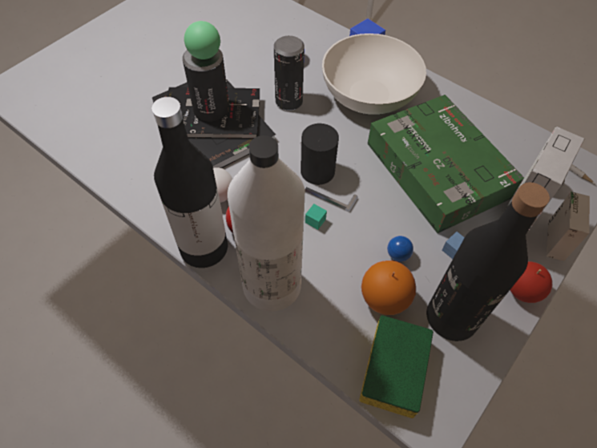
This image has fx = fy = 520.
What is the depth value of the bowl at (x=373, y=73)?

The camera is 41 inches from the bowl at (x=373, y=73).

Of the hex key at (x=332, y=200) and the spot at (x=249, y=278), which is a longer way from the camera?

The hex key at (x=332, y=200) is further away.

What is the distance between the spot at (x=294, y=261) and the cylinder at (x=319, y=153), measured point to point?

About 9 inches, straight-line.

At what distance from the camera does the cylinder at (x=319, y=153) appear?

Approximately 32 inches.

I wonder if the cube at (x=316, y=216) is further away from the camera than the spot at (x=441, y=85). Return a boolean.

False

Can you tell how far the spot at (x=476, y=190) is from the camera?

I'd say 32 inches.

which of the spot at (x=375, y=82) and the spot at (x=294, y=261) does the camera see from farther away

Farther: the spot at (x=375, y=82)

